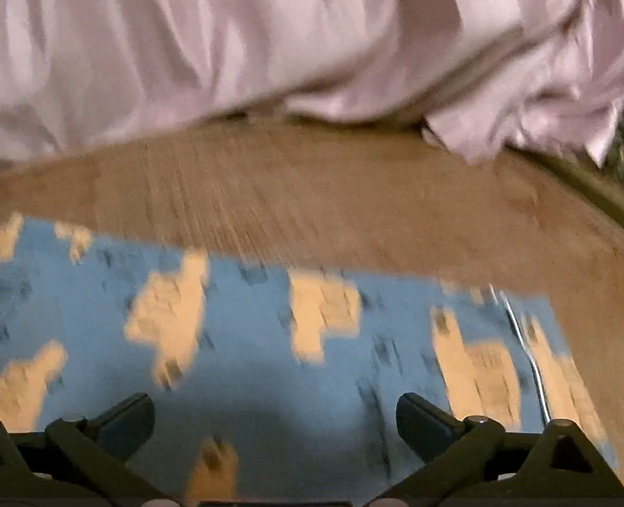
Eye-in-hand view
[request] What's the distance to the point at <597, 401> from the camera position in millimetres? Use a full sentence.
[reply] From the lens, the point at <597, 401> is about 184 mm away.
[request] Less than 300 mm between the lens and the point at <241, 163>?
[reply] no
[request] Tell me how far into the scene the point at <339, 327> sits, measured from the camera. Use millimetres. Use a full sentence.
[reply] The distance from the camera to the point at <339, 327> comes out to 215 mm.
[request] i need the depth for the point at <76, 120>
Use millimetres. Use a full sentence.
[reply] The point at <76, 120> lies at roughly 429 mm from the camera.
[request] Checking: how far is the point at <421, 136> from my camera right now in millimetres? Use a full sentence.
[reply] As far as I can tell, the point at <421, 136> is 509 mm from the camera.
